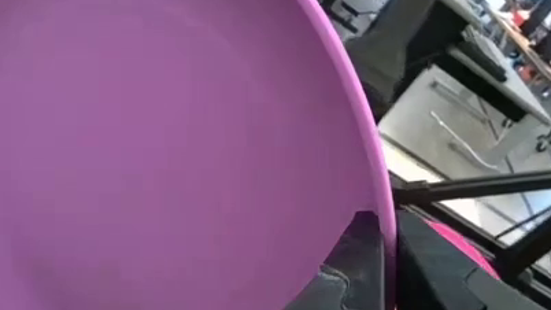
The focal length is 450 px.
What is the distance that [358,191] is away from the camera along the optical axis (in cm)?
10.9

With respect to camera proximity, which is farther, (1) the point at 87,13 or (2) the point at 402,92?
(2) the point at 402,92

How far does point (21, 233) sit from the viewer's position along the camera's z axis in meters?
0.177

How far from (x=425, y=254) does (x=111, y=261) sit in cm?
12.6

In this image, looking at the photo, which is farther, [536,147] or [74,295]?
[536,147]

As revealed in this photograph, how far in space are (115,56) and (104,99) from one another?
1.5cm

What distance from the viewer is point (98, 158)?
0.160 meters

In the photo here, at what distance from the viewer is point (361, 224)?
94 mm

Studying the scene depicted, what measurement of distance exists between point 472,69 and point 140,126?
1.039 m

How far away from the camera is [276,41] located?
0.379ft

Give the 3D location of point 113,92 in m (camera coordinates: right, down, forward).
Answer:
(-0.051, -0.020, 0.151)

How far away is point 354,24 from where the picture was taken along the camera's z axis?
11.661 feet

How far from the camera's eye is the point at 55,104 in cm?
16.0

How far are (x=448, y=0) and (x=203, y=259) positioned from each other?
38.79 inches

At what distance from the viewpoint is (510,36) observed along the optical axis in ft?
11.137

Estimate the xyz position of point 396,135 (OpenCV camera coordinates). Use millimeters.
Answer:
(812, -133, 2882)

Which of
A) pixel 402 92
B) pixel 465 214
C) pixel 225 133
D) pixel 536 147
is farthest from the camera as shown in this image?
pixel 536 147

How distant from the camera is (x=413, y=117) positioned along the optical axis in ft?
10.757

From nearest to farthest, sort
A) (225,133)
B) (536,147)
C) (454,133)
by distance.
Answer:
(225,133) < (454,133) < (536,147)

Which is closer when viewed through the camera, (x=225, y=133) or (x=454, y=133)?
(x=225, y=133)

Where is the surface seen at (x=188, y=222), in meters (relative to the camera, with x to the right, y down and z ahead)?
(-0.028, 0.022, 0.152)

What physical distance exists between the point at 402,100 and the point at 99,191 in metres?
3.422

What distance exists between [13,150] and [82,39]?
0.051m
